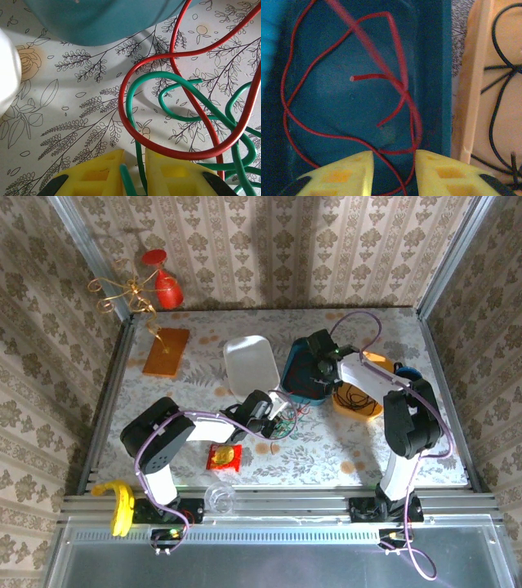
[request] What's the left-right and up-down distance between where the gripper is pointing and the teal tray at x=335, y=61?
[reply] Move 6.0 cm to the left and 3.6 cm up.
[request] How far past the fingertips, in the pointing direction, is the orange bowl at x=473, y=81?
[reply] About 2.0 cm along the axis.
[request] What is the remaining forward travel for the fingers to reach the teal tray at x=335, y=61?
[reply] About 9.6 cm, forward only.
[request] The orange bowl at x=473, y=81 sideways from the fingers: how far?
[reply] Best guess: 4.7 cm to the right.
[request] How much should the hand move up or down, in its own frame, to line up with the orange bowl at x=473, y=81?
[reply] Looks like 4.0 cm up.
